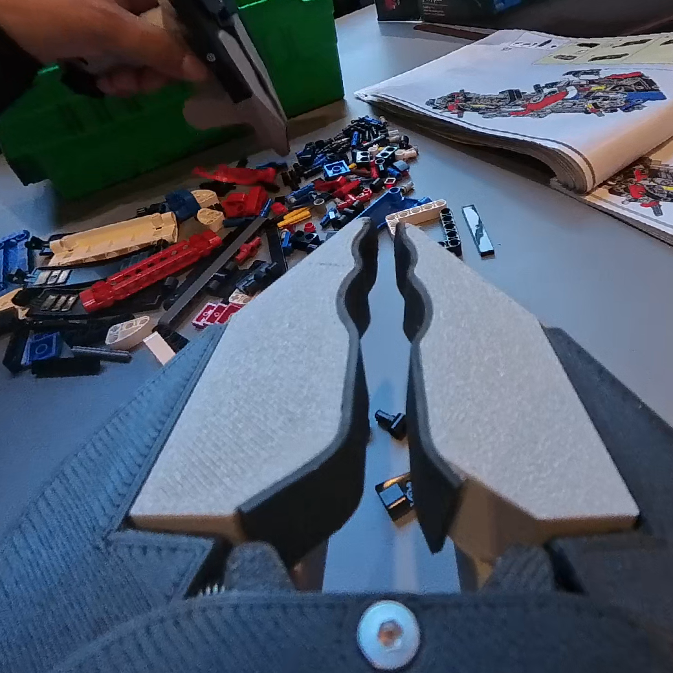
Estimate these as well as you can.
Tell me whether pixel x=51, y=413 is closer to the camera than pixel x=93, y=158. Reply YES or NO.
YES
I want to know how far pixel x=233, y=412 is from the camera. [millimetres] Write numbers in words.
eighty-two millimetres
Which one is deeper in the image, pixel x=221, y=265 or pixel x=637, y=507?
pixel x=221, y=265
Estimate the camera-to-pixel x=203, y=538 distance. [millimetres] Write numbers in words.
sixty-eight millimetres
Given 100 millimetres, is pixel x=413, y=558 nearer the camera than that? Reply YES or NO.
NO
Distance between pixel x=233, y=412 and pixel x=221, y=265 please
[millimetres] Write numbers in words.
two hundred fifty-seven millimetres
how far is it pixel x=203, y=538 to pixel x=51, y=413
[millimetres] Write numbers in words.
two hundred fifty-two millimetres
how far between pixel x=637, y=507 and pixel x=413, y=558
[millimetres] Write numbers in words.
one hundred thirty-four millimetres
